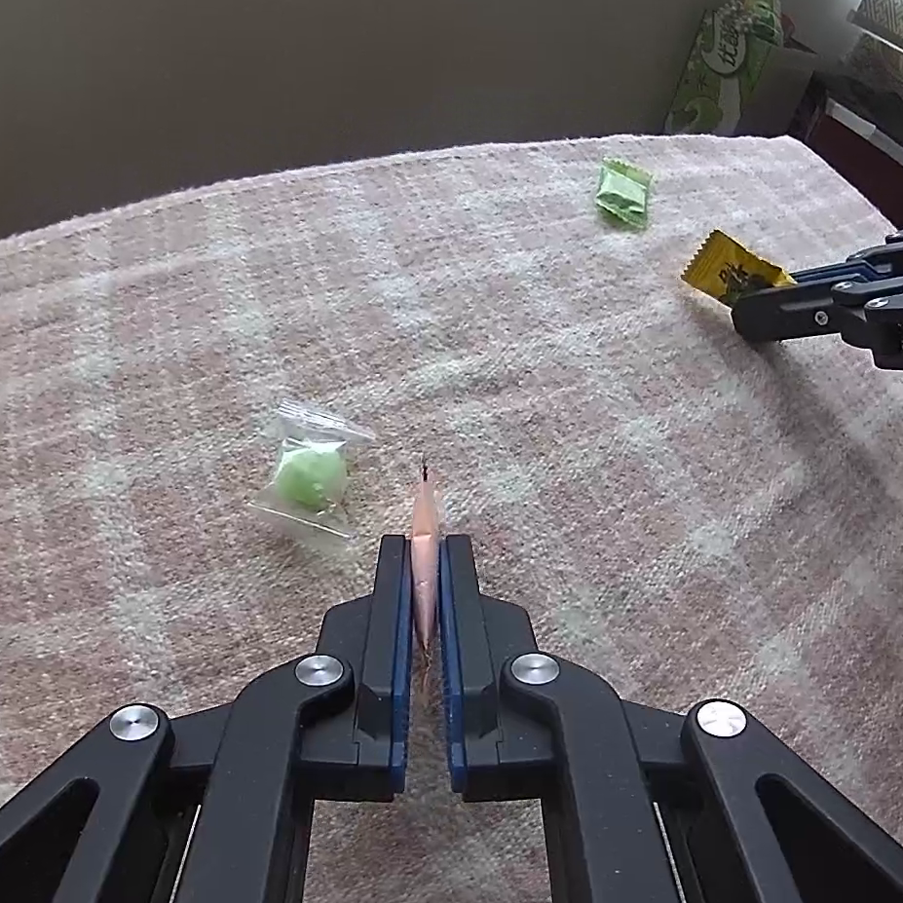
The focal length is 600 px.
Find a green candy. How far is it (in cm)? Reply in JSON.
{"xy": [315, 473], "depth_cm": 13.7}
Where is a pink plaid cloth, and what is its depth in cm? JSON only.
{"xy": [11, 451], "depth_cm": 13.8}
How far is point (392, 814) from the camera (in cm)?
10.2
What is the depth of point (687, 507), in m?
0.158
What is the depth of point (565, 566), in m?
0.143
